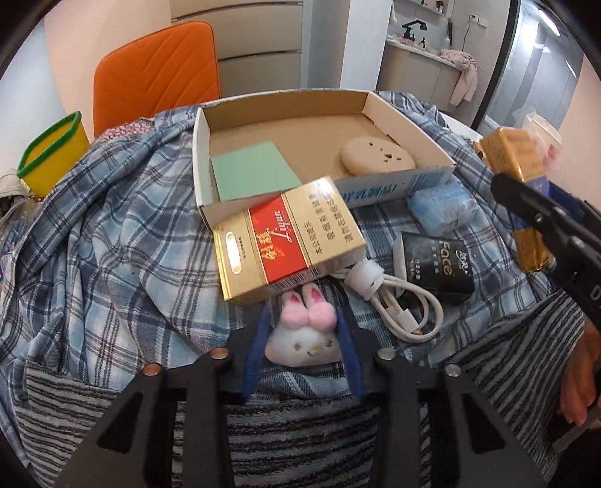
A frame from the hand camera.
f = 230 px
**Question:** Would you say the cardboard box at <303, 234> is wider than 100 millimetres? Return a boolean.
**Answer:** false

**Question:** Can you see whether the round beige disc at <361, 155> or the plaid cloth at <111, 282> is farther from the camera?
**Answer:** the round beige disc

**Question:** At what distance from the camera does the cardboard box at <303, 234> appear? Roughly is fine. Don't use digits.
**Answer:** one hundred thirty-two millimetres

**Question:** How long is the cardboard box at <303, 234> physically? Roughly is fine. Don't use digits.
**Answer:** eighty-six millimetres

**Question:** Let me check the distance from the round beige disc at <361, 155> to the cardboard box at <303, 234>. Roughly is fine. Don't use digits.
**Answer:** one hundred thirty-four millimetres

